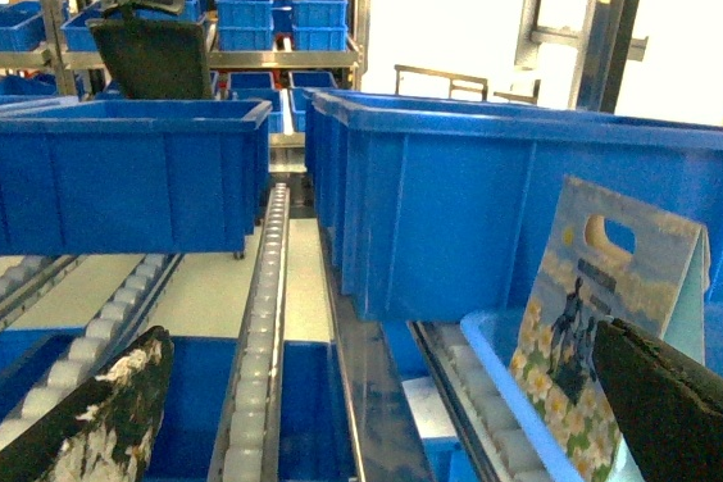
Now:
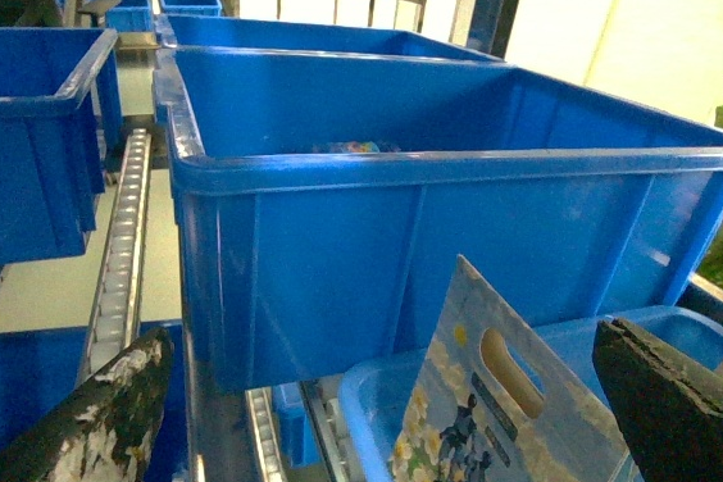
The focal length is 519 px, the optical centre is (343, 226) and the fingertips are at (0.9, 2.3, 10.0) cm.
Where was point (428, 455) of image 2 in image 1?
[541, 352]
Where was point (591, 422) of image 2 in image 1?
[670, 231]
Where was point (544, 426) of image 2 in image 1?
[636, 261]
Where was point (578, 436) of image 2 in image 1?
[661, 249]
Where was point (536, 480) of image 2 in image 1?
[632, 307]
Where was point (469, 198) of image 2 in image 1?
[572, 157]
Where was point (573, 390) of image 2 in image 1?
[656, 218]
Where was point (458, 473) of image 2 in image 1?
[568, 351]
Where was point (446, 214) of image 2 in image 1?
[553, 168]
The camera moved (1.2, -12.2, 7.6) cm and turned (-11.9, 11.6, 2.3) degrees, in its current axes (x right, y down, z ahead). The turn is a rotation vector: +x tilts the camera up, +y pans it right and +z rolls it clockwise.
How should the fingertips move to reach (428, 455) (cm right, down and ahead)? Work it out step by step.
Match in image 1: (541, 352)
Lens distortion: small
Without the rotation = (541, 352) rotated by (11.9, -11.6, -2.3) degrees = (426, 233)
Disparity in y = 233 − 455 = -222 px
Pixels from centre = 233 − 226 = 7 px
Depth = (focal length × move down − pixels from centre × move ahead) ÷ disparity = (519 × (-12.2) − 7 × 7.6) ÷ (-222) = (-6331.8 − 53.2) ÷ (-222) = -6385 ÷ (-222) = 28.8 cm
Right of the camera = (x − centre x) × depth ÷ focal length = (428 − 343) × 28.8 ÷ 519 = 4.7 cm
Down from the camera = (y − centre y) × depth ÷ focal length = (455 − 226) × 28.8 ÷ 519 = 12.7 cm
Offset = (right, down, depth) − fingertips = (4.7, 12.7, 28.8) − (0.9, 2.3, 10.0) = (3.8, 10.4, 18.8) cm
If I closed now, would that point be between the fingertips? no
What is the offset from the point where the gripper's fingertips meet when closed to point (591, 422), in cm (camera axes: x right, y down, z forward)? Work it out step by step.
Match in image 1: (670, 231)
Lens distortion: small
Without the rotation = (670, 231) rotated by (11.9, -11.6, -2.3) degrees = (541, 116)
Disparity in y = 116 − 422 = -306 px
Pixels from centre = 116 − 226 = -110 px
Depth = (focal length × move down − pixels from centre × move ahead) ÷ disparity = (519 × (-12.2) − (-110) × 7.6) ÷ (-306) = (-6331.8 − (-836)) ÷ (-306) = -5495.8 ÷ (-306) = 18.0 cm
Right of the camera = (x − centre x) × depth ÷ focal length = (591 − 343) × 18.0 ÷ 519 = 8.6 cm
Down from the camera = (y − centre y) × depth ÷ focal length = (422 − 226) × 18.0 ÷ 519 = 6.8 cm
Offset = (right, down, depth) − fingertips = (8.6, 6.8, 18.0) − (0.9, 2.3, 10.0) = (7.7, 4.5, 8.0) cm
If I closed now, would that point be between the fingertips? no
